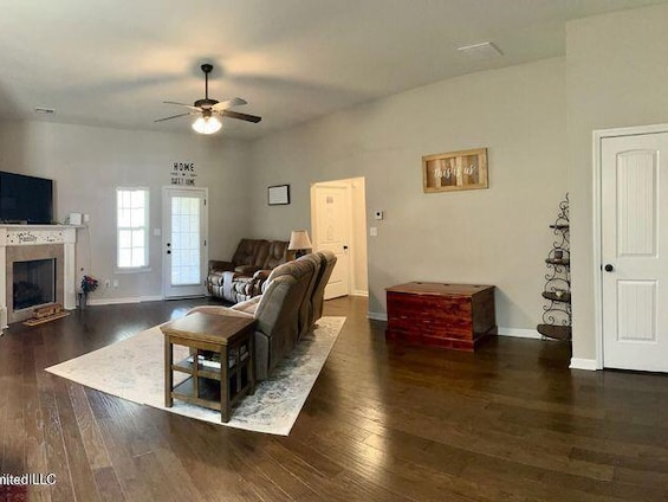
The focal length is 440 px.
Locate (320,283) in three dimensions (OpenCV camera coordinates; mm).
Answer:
(-148, 368, 4968)

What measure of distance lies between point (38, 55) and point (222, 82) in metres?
1.82

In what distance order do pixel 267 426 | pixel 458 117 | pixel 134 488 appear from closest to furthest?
pixel 134 488, pixel 267 426, pixel 458 117

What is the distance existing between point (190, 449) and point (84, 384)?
1.63 m

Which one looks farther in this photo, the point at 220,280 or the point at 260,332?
the point at 220,280

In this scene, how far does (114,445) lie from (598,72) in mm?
4568

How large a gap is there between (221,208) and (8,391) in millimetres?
5406

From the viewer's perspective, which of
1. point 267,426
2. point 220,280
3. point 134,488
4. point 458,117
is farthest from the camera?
point 220,280

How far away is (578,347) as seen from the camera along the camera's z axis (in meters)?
3.88

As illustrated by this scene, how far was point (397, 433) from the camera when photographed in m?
2.69

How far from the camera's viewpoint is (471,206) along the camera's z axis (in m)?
5.24

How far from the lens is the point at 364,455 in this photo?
2441mm

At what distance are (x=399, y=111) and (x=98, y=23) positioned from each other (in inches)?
139

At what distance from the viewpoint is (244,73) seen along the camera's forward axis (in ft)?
16.1

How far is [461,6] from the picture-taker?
352cm

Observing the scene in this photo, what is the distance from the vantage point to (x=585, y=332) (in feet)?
12.7

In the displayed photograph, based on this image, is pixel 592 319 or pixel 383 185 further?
pixel 383 185

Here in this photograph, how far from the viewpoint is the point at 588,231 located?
3.84m

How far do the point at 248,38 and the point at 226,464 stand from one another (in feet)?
11.4

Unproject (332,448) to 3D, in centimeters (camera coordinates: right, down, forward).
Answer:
(-1, 113, 253)

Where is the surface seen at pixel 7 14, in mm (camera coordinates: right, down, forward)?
(-2637, -1905, 3523)

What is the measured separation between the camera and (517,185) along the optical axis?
4.91 metres
